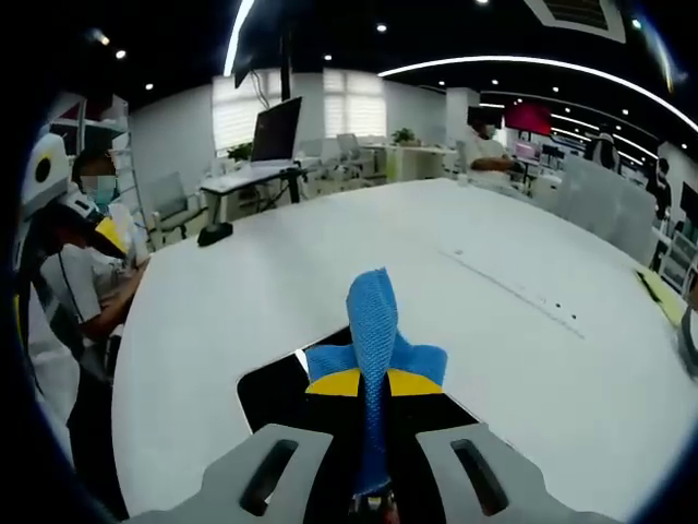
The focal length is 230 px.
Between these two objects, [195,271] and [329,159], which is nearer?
[195,271]

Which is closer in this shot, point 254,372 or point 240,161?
point 254,372

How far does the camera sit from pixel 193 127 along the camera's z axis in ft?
9.05

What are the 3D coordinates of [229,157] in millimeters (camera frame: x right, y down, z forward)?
(-1566, -1284, 2120)

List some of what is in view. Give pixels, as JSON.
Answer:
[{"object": "blue mesh cleaning cloth", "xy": [373, 334]}]

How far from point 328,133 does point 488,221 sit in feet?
15.14

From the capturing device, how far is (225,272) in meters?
0.35

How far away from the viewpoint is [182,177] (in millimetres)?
3026

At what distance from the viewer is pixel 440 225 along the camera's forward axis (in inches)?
19.38

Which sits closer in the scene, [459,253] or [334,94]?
[459,253]

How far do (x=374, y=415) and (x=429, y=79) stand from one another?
6639 mm

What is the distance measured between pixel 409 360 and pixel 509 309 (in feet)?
0.72

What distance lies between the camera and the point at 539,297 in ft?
0.89

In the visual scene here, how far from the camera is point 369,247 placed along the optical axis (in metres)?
0.41

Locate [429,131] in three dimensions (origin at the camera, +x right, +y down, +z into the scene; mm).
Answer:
(1750, -3677, 5245)

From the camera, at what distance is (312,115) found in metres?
3.82

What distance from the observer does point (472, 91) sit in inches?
160.94

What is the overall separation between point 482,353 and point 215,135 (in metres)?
4.83
